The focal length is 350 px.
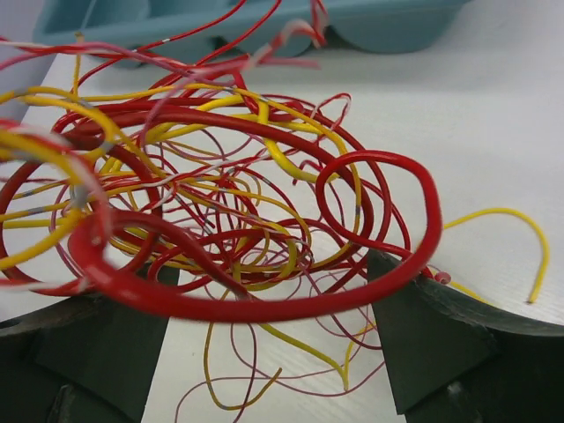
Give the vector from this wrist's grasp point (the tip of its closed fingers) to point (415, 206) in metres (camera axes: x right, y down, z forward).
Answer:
(0.110, -0.025, 0.128)

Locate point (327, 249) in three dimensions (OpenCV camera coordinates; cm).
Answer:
(3.7, 3.0, 29.7)

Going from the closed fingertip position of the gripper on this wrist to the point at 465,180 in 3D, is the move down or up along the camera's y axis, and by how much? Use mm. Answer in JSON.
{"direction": "up", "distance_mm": 45}

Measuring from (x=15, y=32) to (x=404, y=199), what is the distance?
65.3cm

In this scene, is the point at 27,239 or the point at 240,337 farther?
the point at 27,239

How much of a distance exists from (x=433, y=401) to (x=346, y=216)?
218 millimetres

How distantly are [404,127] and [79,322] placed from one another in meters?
0.285

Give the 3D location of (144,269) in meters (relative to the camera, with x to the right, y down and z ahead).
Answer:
(-0.047, 0.019, 0.117)

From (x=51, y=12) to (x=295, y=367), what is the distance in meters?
0.515

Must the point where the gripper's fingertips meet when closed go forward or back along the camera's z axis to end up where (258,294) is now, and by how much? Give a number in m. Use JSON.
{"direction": "forward", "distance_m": 0.163}

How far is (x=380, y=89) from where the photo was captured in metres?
0.319

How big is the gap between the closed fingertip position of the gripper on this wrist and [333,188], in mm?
171

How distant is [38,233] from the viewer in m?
0.468

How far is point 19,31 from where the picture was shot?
0.554 metres

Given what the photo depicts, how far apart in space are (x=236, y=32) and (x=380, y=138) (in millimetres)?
153

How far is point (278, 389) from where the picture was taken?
28.1 centimetres

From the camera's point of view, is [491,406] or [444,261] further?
[444,261]

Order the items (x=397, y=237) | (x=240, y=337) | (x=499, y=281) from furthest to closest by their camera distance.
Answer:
(x=240, y=337), (x=397, y=237), (x=499, y=281)

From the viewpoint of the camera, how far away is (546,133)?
0.253 metres

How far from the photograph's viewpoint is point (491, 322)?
7.1 cm

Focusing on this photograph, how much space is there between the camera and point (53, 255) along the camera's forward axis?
0.444 m

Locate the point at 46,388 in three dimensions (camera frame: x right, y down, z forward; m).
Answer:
(-0.046, 0.034, 0.067)

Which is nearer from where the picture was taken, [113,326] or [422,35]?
[113,326]

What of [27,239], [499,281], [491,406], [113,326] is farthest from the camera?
[27,239]

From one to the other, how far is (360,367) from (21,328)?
0.785ft

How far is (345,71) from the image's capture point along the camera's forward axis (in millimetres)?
339

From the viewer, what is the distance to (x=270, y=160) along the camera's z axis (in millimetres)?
346
